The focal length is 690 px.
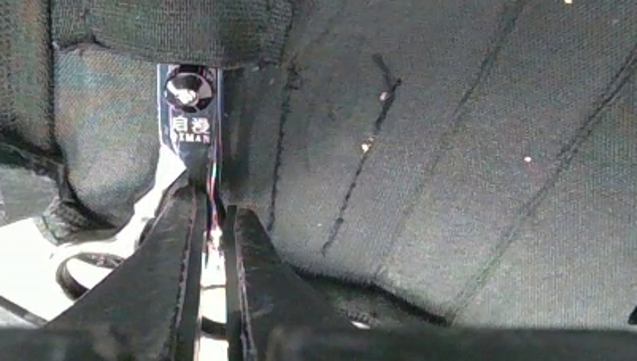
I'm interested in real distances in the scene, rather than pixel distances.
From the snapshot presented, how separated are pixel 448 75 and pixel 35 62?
7.9 cm

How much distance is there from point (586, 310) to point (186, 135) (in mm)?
99

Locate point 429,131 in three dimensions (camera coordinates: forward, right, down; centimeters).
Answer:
(14.6, 2.2, -1.0)

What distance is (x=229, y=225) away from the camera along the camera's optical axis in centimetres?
13.4

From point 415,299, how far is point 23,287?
170 mm

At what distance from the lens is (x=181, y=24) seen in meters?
0.122

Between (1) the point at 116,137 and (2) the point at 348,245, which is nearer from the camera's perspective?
(1) the point at 116,137

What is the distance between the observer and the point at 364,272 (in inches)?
7.14

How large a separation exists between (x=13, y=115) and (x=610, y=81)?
0.368 feet

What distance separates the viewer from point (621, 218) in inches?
5.80

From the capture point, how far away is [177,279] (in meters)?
0.097

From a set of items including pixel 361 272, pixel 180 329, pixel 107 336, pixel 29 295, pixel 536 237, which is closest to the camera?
pixel 107 336

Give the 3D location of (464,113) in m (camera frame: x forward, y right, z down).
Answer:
(0.141, 0.029, -0.014)

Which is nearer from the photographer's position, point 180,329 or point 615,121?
point 180,329

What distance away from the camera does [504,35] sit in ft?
0.417

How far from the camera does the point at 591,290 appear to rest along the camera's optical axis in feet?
0.527

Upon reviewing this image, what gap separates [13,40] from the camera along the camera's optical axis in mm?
119

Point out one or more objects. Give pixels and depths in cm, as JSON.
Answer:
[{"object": "elastic strap", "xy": [169, 19], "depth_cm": 12.1}]
